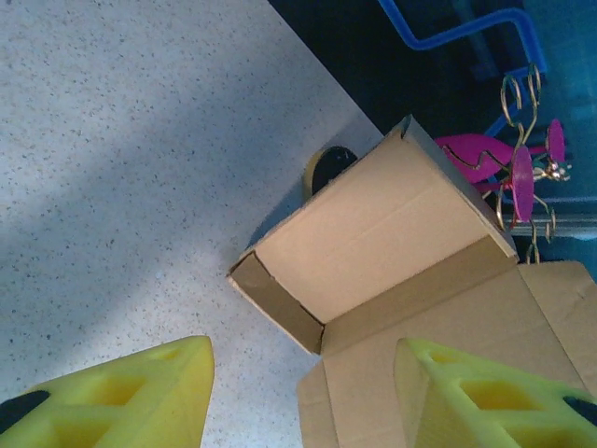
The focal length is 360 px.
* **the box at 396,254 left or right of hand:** right
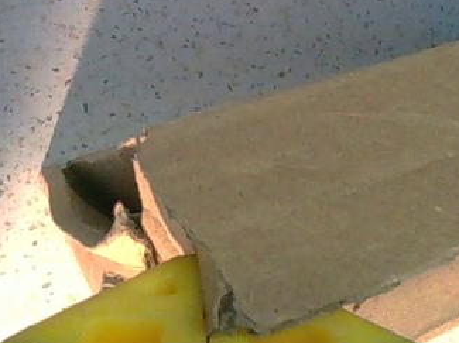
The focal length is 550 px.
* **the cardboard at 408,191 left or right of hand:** right
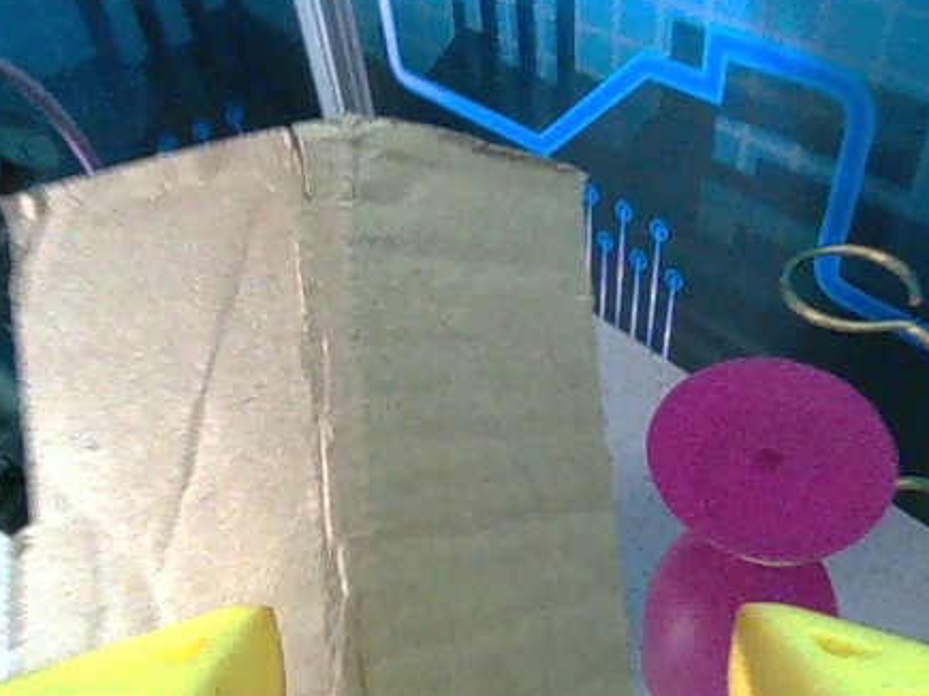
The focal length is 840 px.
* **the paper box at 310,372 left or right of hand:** left
